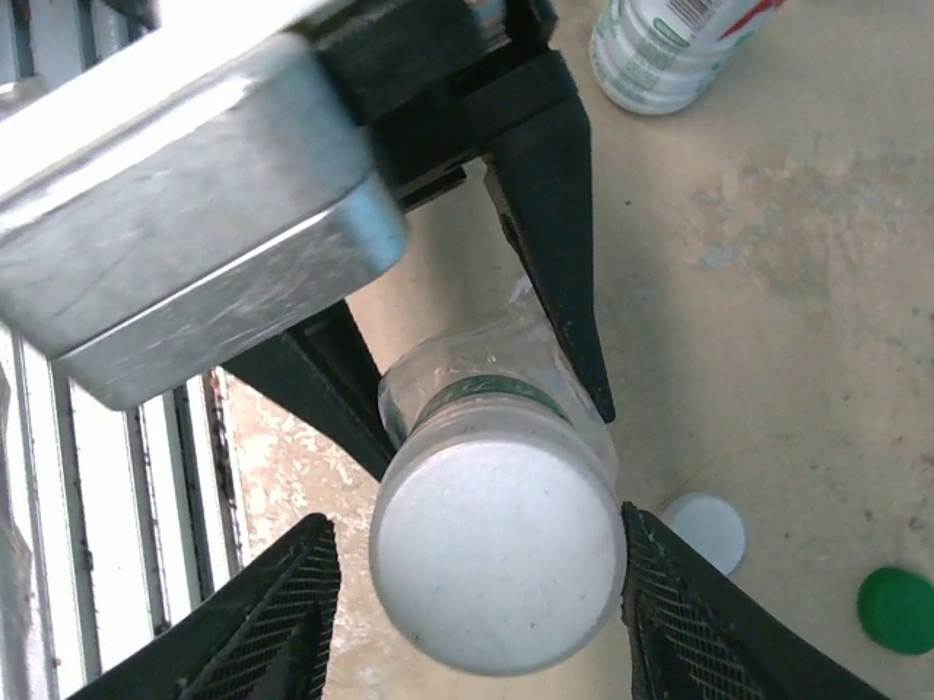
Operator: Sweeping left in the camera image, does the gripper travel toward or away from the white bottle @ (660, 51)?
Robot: away from
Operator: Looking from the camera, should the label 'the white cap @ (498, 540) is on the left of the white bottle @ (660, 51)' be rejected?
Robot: no
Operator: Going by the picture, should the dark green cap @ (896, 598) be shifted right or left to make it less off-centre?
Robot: left
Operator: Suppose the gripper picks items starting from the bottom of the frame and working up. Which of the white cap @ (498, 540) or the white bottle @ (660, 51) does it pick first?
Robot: the white cap
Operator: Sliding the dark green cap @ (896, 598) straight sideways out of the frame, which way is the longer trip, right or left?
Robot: left
